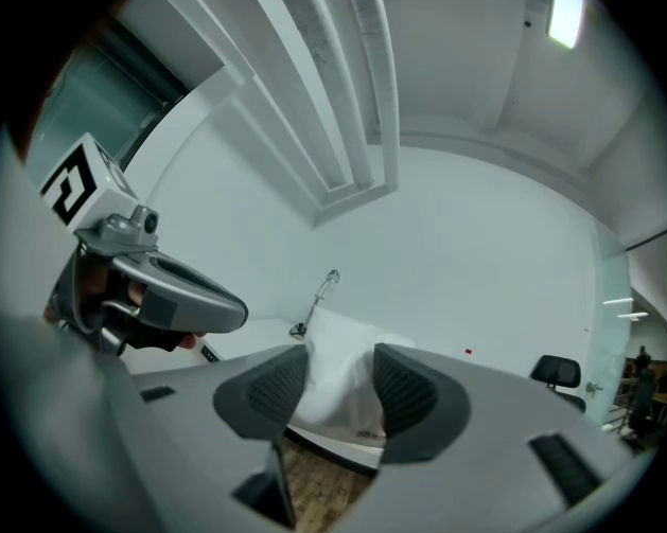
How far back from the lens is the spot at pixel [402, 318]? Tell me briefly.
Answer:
The depth of the spot at pixel [402, 318] is 829 mm.
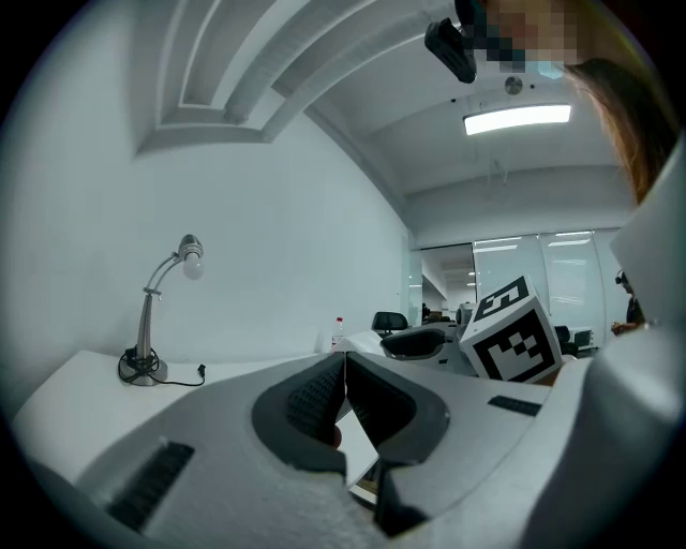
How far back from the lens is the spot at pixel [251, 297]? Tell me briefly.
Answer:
The depth of the spot at pixel [251, 297] is 644 mm.
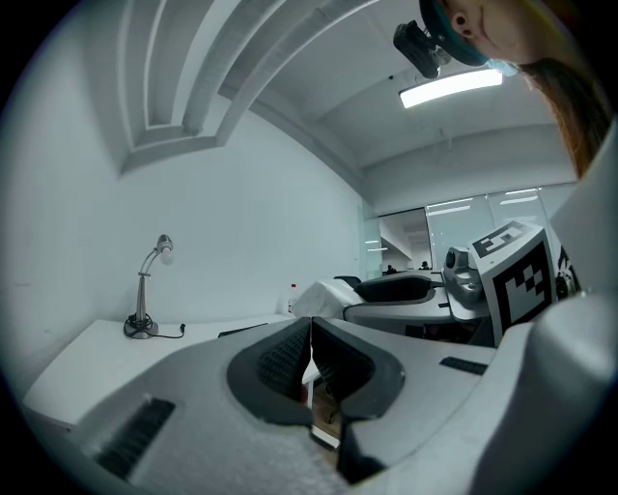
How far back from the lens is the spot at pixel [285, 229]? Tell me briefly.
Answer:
The depth of the spot at pixel [285, 229] is 1111 mm.
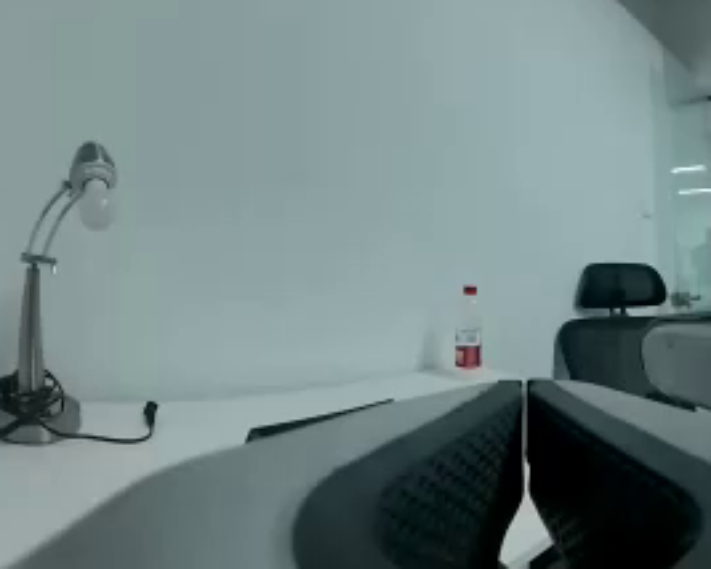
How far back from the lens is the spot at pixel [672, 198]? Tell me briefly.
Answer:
The depth of the spot at pixel [672, 198] is 1575 mm.
